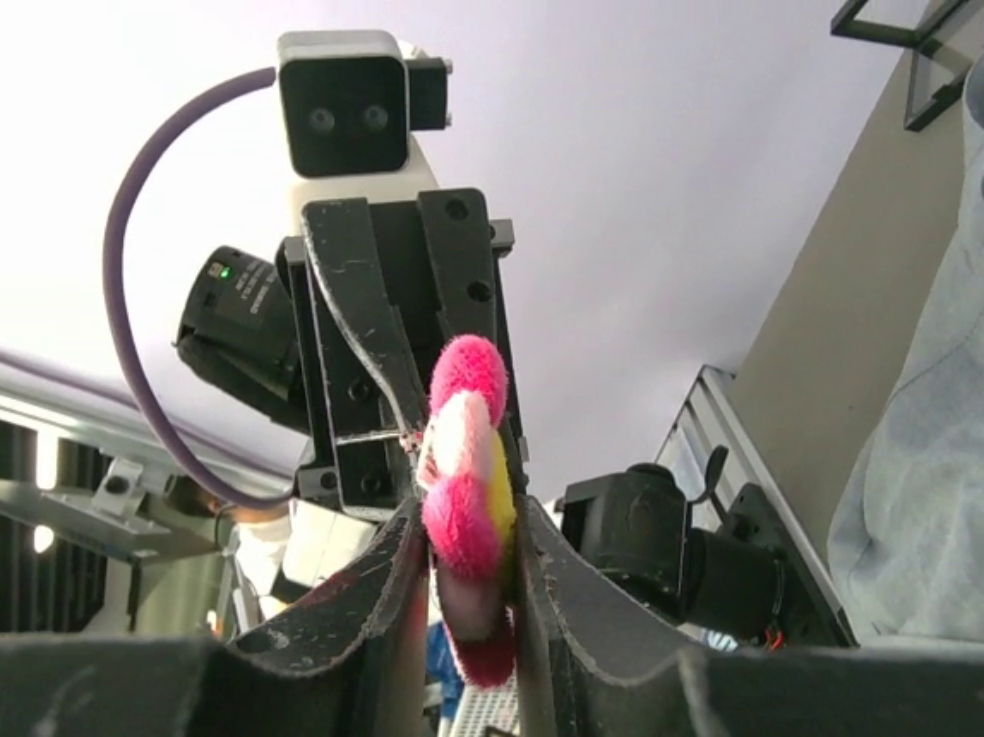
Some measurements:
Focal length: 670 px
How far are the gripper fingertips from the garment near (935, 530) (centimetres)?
26.5 centimeters
